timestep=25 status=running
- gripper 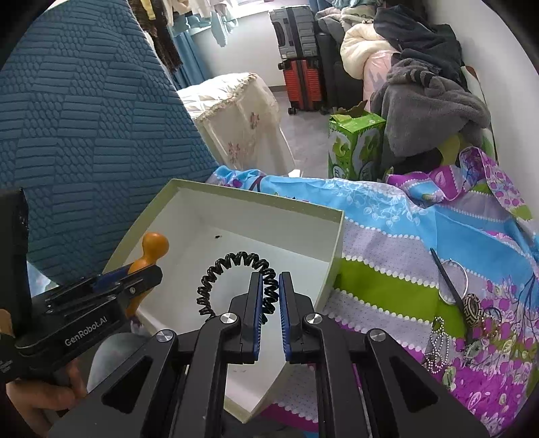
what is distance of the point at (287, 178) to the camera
36.8 centimeters.
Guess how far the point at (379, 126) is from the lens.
56.0 centimeters.
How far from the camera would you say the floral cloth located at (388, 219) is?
26.7 centimeters.
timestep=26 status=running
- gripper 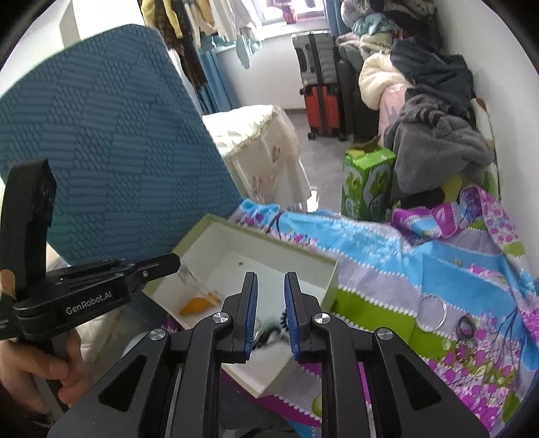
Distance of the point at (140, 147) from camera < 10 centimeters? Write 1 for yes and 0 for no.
0
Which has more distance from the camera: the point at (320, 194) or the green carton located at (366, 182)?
The point at (320, 194).
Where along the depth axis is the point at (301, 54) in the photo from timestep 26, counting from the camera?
100.6 centimeters.
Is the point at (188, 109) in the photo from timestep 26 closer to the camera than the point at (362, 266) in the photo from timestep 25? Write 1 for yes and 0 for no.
0
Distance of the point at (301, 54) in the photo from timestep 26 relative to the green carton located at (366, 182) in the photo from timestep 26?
104.9 centimeters.
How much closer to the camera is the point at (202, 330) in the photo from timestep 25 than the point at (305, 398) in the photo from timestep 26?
13.8 centimeters.
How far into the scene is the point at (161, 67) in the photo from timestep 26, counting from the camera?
24.7 centimeters.
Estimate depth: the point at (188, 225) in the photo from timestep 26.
37.1 centimeters.
